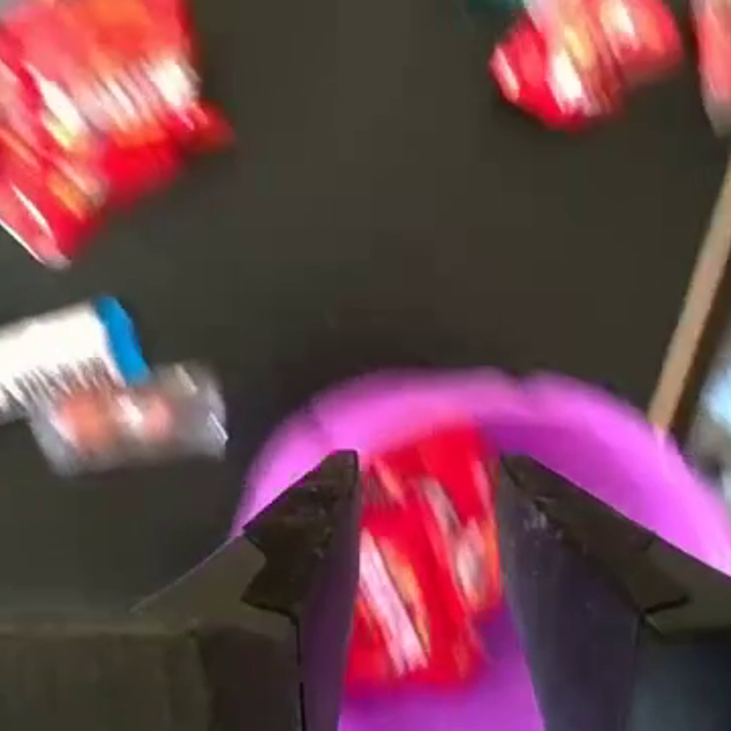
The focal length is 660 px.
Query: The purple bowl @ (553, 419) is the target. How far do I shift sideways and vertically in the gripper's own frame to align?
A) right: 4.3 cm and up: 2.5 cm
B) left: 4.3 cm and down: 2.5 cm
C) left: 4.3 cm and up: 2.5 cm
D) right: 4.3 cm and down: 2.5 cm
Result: D)
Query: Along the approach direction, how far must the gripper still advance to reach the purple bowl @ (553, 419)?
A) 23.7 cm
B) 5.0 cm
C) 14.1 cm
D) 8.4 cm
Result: D)
